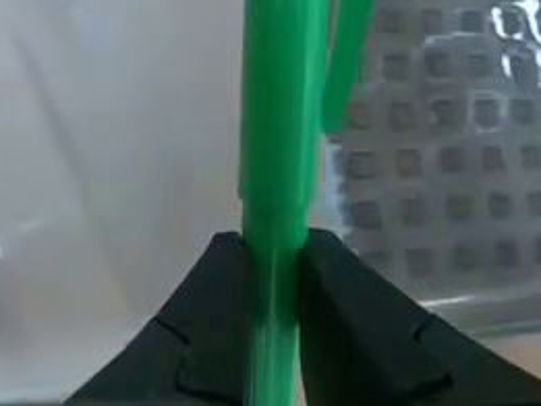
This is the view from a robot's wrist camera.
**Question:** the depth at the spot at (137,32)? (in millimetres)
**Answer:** Roughly 211 millimetres.

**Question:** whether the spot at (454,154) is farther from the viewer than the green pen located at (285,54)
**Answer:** Yep.

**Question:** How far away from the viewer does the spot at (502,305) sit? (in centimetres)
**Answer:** Around 23.6 centimetres.

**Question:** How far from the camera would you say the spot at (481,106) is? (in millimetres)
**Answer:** The camera is 246 millimetres from the spot at (481,106).

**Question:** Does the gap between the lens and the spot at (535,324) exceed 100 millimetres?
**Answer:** Yep.

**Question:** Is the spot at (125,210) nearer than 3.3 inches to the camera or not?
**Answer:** Nope.

